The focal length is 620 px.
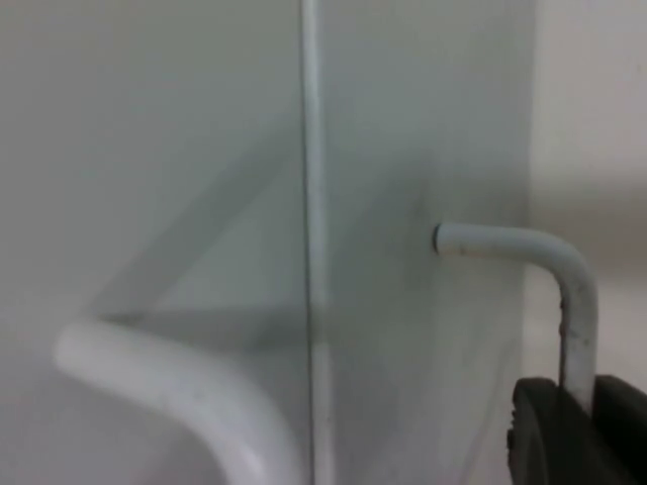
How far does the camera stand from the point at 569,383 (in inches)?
4.52

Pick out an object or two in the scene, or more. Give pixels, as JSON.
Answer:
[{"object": "handle", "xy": [566, 293]}]

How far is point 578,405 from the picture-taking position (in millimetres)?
106

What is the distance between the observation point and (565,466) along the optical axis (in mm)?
86

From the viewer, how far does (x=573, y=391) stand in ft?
0.374

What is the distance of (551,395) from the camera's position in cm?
10.9

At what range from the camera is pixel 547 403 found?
105 mm
